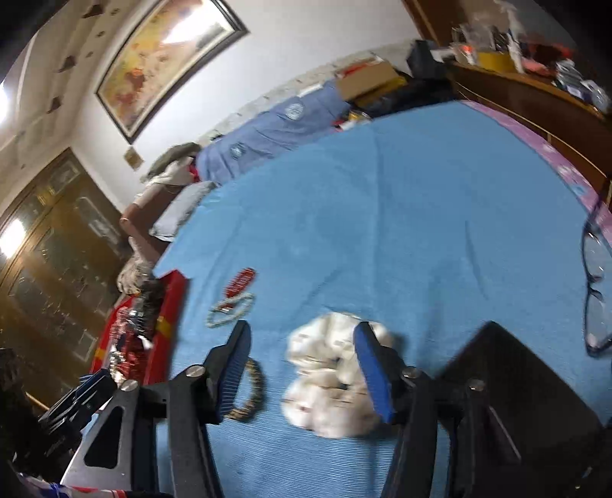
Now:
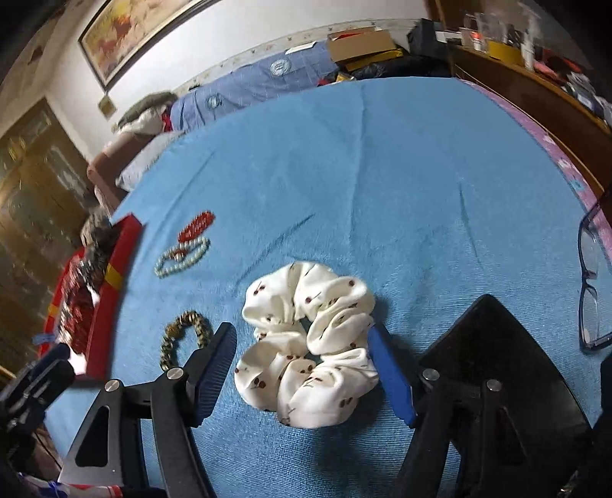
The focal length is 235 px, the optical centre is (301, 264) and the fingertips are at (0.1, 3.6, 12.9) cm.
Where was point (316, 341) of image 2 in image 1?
[346, 374]
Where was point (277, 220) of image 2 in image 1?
[311, 274]
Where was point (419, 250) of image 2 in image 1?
[431, 289]
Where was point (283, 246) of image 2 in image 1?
[317, 298]
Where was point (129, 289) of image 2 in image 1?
[181, 337]
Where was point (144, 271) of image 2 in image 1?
[195, 322]
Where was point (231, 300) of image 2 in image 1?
[275, 346]
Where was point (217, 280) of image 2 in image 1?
[263, 329]
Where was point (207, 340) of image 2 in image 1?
[257, 379]
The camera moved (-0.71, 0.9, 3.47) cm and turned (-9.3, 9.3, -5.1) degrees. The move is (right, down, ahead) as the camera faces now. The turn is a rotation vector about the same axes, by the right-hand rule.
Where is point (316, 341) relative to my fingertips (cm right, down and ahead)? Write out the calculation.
In image 1: (346, 374)
Lens distortion: too large to triangulate
Depth by eye ≈ 10.4 cm
Right of the camera = (x - centre x) * depth / focal length = (316 - 301) * 10.4 / 235 = 0.7 cm
Down from the camera = (y - centre y) * depth / focal length = (341 - 264) * 10.4 / 235 = 3.4 cm
Offset = (right, down, depth) - fingertips = (0.7, 3.4, 10.4) - (0.1, 3.6, 12.9) = (0.6, -0.2, -2.5) cm
Is that point where the fingertips would close? yes
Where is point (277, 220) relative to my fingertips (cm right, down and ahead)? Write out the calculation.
In image 1: (311, 274)
Lens distortion: small
Corrected for the turn = (311, 274) rotated by (9.3, -9.3, 5.1) degrees = (273, 235)
Parallax in y = 235 - 220 = 15 px
Pixels from centre = 235 - 264 = -29 px
Depth = (focal length * move down - pixels from centre * move ahead) / parallax = (235 * 0.9 - (-29) * 3.47) / 15 = (211.5 - (-100.63)) / 15 = 312.13 / 15 = 20.8 cm
Right of the camera = (x - centre x) * depth / focal length = (277 - 301) * 20.8 / 235 = -2.1 cm
Down from the camera = (y - centre y) * depth / focal length = (220 - 264) * 20.8 / 235 = -3.9 cm
Offset = (right, down, depth) - fingertips = (-2.1, -3.9, 20.8) - (0.1, 3.6, 12.9) = (-2.2, -7.5, 7.9) cm
Is that point where the fingertips would close? no
